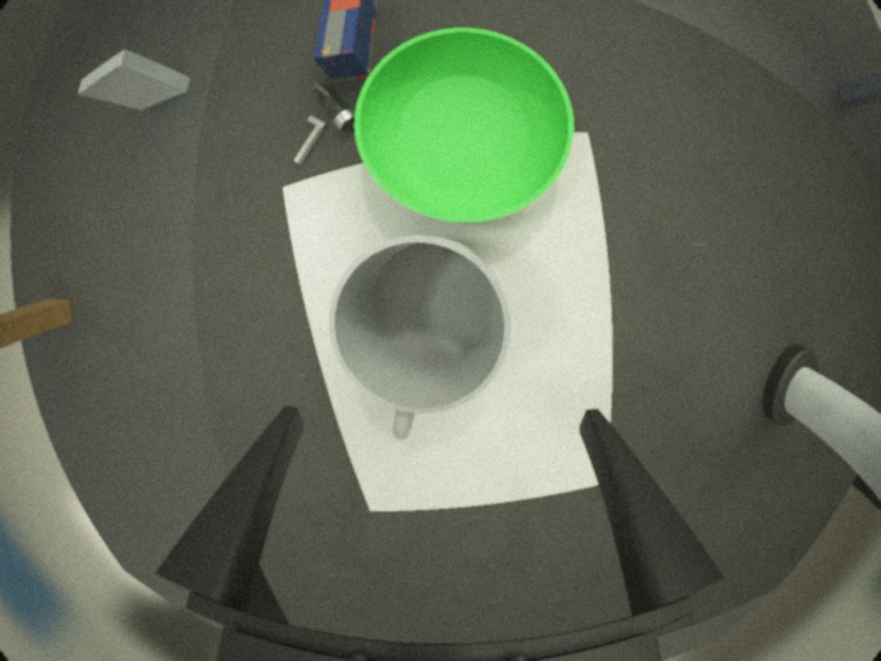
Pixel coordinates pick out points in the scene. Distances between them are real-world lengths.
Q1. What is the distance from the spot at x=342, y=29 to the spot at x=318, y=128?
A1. ~7.5 cm.

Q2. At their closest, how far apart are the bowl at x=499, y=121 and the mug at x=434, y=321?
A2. ~1.0 cm.

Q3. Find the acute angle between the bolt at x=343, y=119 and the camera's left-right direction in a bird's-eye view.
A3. ~54 deg.

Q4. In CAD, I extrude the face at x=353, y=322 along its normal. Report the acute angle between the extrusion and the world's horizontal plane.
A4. ~0 deg.

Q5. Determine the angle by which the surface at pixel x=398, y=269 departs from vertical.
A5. ~90 deg.

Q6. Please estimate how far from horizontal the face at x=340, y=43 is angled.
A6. ~0 deg.

